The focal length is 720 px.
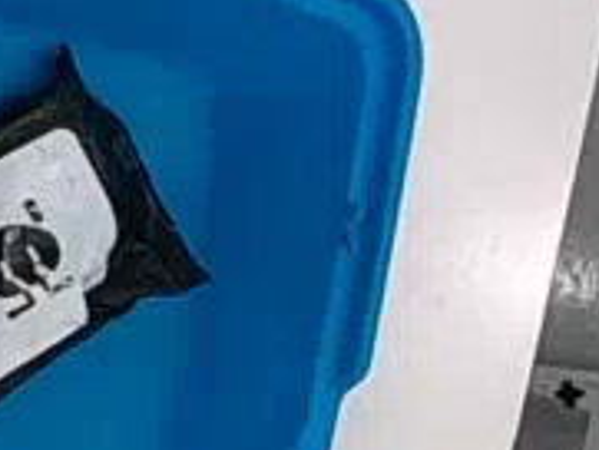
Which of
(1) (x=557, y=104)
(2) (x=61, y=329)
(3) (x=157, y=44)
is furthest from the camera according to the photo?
(1) (x=557, y=104)

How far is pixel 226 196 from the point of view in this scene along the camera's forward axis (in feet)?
0.858

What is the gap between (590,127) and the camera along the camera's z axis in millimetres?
1694

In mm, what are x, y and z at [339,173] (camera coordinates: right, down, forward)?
(11, -16, 229)

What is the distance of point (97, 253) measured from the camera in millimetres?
216

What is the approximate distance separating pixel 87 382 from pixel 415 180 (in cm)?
17.2

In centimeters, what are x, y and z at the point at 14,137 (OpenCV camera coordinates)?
(-8.2, -2.6, 20.1)

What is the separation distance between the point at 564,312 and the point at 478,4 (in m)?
1.505

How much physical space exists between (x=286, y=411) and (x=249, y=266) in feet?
0.171

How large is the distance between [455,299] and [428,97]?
9.8 centimetres

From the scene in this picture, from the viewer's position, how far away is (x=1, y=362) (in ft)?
0.651

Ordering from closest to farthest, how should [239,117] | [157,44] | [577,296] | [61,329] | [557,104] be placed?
[61,329]
[157,44]
[239,117]
[557,104]
[577,296]

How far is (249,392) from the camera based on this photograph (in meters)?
0.243

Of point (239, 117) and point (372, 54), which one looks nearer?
point (372, 54)

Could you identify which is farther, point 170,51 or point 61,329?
point 170,51

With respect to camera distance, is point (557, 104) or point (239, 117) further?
point (557, 104)

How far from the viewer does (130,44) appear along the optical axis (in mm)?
234

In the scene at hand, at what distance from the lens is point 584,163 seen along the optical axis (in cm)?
169.5

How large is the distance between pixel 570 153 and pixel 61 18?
0.280m

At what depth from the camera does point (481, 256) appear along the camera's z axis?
1.201 ft

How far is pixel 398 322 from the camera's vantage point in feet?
1.109

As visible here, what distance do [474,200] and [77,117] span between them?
21.0 centimetres

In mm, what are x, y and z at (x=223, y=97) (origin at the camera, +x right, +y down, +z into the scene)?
(-28, -45, 260)
